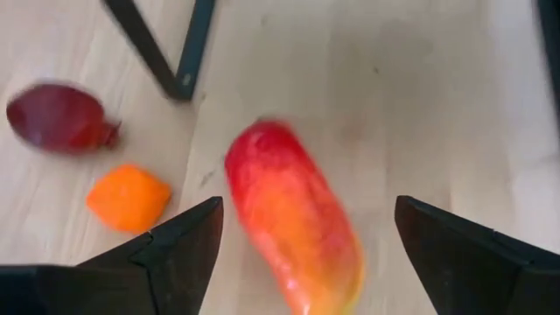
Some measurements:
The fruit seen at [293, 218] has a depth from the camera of 138 millimeters.
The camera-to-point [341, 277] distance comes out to 136 millimeters.
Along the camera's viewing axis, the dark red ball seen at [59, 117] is 159 millimeters out.
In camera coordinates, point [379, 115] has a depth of 216 millimeters.
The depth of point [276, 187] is 142 millimeters.
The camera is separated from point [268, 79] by 219 millimeters.
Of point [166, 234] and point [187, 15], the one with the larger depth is point [187, 15].
